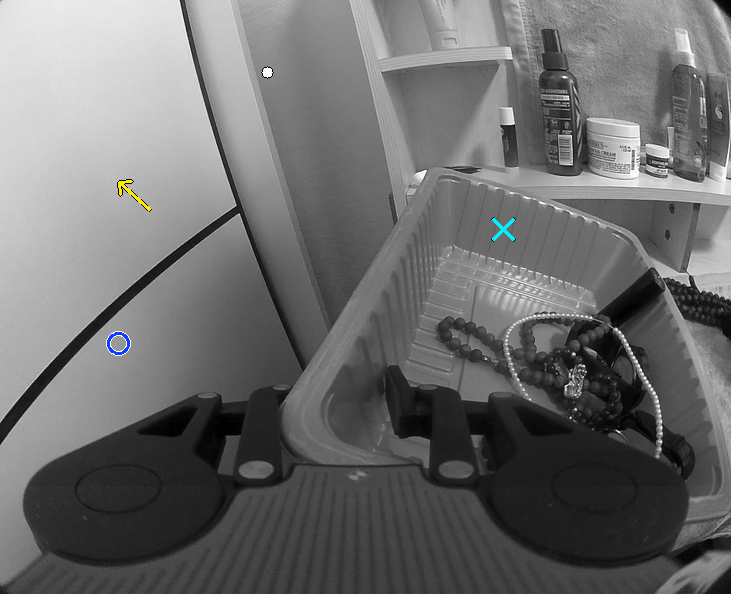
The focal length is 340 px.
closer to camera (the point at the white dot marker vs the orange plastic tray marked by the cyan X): The orange plastic tray marked by the cyan X.
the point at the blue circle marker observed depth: 247 mm.
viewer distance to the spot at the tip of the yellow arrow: 244 mm.
